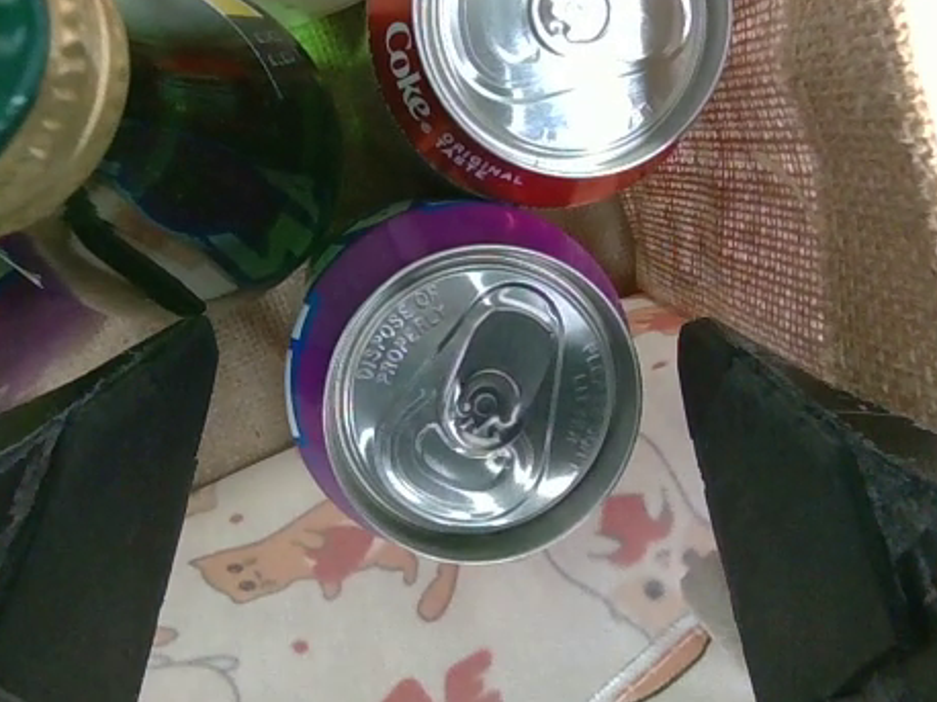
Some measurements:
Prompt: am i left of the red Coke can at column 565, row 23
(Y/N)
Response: Y

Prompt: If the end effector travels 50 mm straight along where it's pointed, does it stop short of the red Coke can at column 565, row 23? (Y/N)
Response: N

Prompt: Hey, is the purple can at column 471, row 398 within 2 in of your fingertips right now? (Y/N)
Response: Y

